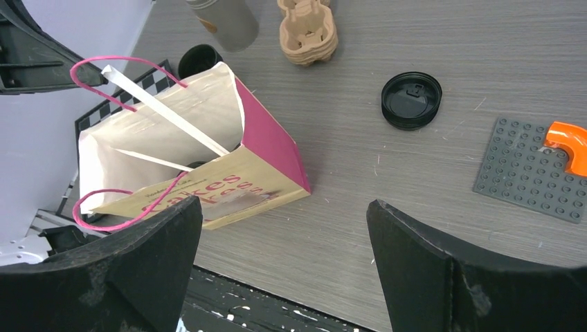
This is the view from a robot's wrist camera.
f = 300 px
Would you say the black lid at (412,91) is less than 30 inches from the gripper's fingertips?
=> yep
Would you say the grey studded plate at (522,178) is less than 10 inches from the gripper's fingertips?
=> nope
